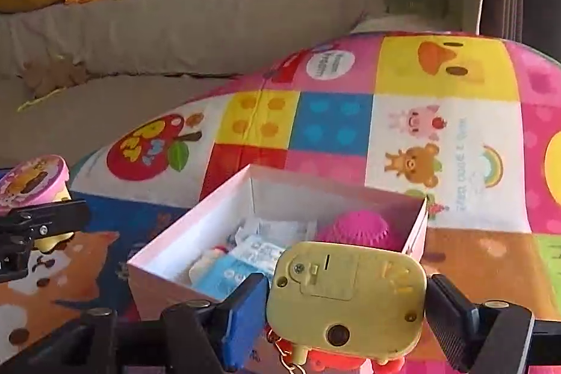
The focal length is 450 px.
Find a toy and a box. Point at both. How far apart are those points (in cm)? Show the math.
Toy: at (341, 299), depth ≈ 13.0 cm
Box: at (261, 190), depth ≈ 48.6 cm
Gap across the image ≈ 9.3 cm
Depth gap = 48.6 − 13.0 = 35.6 cm
Distance = √(gap across the image² + depth gap²) = √(9.3² + 35.6²) = 36.8 cm
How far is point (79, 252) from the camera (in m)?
0.438
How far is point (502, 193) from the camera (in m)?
0.533
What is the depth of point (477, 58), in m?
0.635
